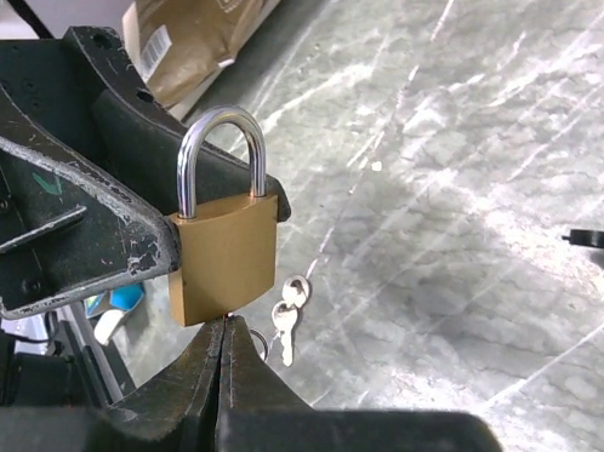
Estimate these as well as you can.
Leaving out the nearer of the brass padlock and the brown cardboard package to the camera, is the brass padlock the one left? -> no
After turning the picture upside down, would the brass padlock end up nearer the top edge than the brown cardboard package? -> yes
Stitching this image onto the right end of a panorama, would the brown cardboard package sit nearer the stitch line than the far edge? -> yes
